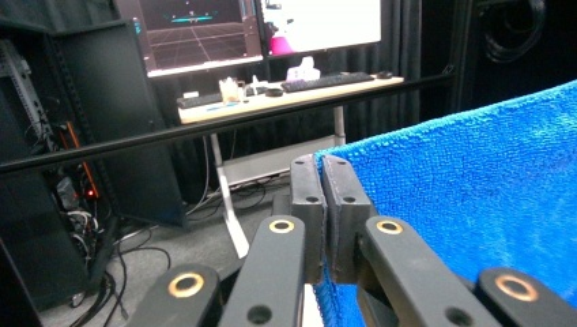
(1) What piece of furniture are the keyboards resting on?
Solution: The desk
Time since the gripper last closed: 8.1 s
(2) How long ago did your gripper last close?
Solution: 8.1 s ago
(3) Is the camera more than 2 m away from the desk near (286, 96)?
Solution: nope
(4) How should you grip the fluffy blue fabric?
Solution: Pinch its edge gently
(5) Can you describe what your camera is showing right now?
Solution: A dark gripper with its fingers together is in front of a bright blue towel, with a desk holding keyboards and screens in the background and an open dark cabinet with cables on the left.
